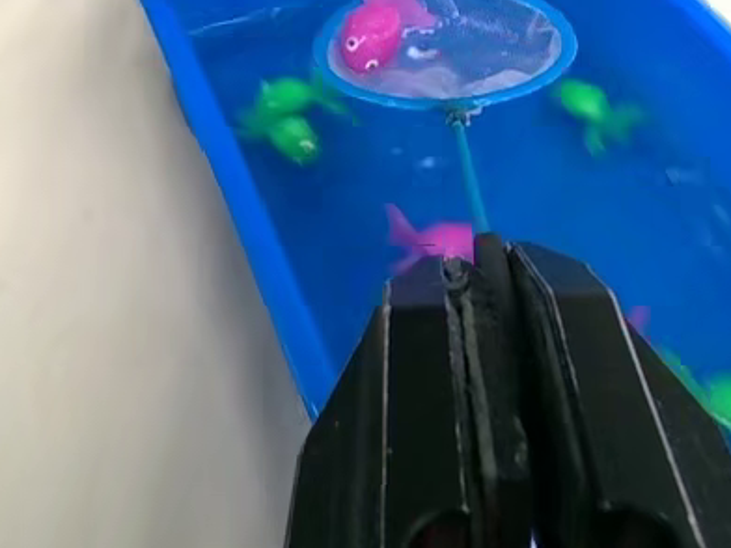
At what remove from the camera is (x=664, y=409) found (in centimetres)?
6.3

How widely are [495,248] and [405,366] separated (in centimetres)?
2.8

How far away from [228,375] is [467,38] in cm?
13.7

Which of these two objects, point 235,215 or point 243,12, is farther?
point 243,12

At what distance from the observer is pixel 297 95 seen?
292 millimetres

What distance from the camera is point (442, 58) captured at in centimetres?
22.1

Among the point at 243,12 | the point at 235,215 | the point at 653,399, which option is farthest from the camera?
the point at 243,12

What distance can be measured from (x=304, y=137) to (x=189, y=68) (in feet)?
0.16

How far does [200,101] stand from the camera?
0.831 feet

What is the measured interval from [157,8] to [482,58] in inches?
5.18

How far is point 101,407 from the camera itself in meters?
0.26

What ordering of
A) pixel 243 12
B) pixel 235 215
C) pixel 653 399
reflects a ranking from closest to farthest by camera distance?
pixel 653 399, pixel 235 215, pixel 243 12

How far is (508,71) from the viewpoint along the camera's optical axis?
214 mm

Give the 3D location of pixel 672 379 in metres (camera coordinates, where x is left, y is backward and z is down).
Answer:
(-0.028, -0.066, 0.010)

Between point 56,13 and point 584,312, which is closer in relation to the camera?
point 584,312

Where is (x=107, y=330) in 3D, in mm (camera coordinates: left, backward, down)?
(90, -269, 19)

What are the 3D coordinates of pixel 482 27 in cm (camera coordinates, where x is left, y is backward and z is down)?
(-3.8, -22.9, -8.0)

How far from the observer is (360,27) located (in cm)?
23.1

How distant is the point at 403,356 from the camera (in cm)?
6.8

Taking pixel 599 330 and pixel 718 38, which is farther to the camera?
pixel 718 38

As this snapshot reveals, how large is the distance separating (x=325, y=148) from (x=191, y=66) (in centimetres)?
5.7

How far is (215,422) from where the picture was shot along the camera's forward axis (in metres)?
0.25
